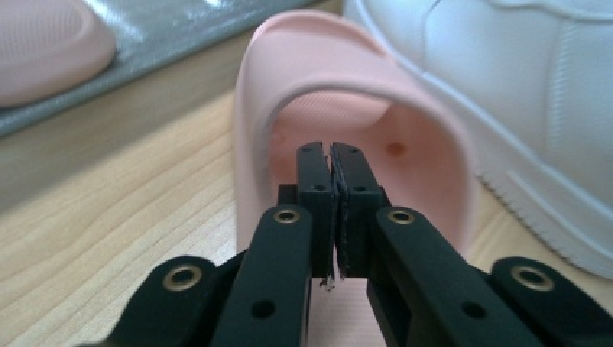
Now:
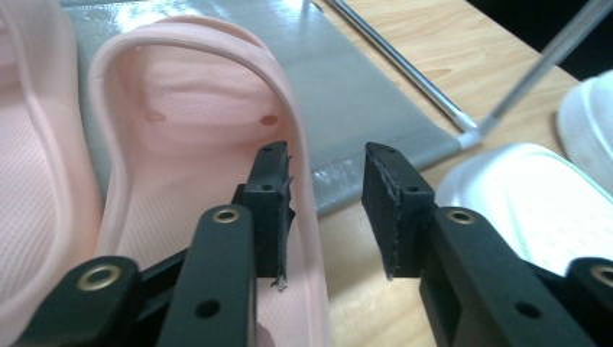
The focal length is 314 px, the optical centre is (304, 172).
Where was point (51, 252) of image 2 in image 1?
[83, 24]
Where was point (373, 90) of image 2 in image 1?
out of view
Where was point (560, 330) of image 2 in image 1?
on the gripper
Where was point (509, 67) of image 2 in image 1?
out of view
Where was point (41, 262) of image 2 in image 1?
[78, 28]
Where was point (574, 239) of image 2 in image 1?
out of view
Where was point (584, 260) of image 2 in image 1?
on the gripper
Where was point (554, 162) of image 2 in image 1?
out of view
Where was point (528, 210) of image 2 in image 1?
out of view
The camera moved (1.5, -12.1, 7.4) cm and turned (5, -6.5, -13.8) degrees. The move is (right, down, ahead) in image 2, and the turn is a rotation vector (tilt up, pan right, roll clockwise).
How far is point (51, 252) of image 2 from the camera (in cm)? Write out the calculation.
Same point in image 1: (83, 24)
Lens distortion: small
With the camera's turn undone = (83, 24) rotated by (-5, 6.5, 13.8) degrees = (173, 25)
Shift in y = 25 - 252 = -227 px
Pixels from centre = 25 - 172 = -147 px
Depth = (focal length * move down - pixels from centre * move ahead) / shift = (314 * (-12.1) - (-147) * 7.4) / (-227) = (-3799.4 - (-1087.8)) / (-227) = -2711.6 / (-227) = 11.9 cm
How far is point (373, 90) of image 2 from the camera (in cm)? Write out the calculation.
Same point in image 1: out of view, so can't triangulate
Estimated depth ~ 26.0 cm
